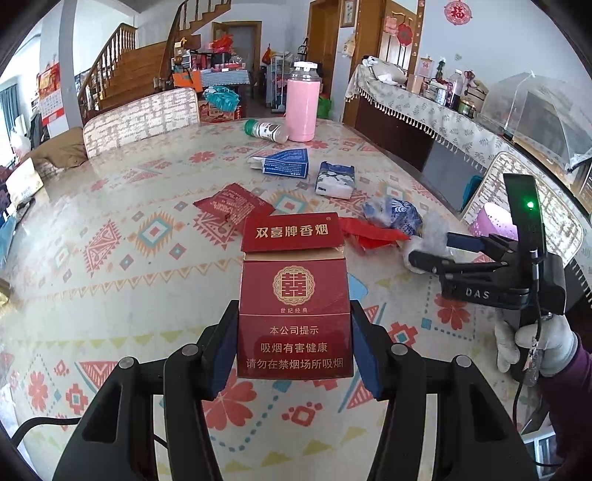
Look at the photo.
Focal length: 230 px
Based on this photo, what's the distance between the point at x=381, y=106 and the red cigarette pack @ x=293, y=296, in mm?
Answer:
About 1579 millimeters
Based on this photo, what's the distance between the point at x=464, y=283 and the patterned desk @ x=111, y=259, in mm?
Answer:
About 377 millimeters
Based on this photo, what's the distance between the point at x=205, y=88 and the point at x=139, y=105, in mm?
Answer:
About 2169 millimeters
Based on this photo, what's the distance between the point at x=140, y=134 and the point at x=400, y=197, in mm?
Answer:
About 741 millimeters
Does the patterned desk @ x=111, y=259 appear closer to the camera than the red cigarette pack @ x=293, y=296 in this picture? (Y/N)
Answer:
N
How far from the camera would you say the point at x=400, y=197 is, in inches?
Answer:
About 14 inches
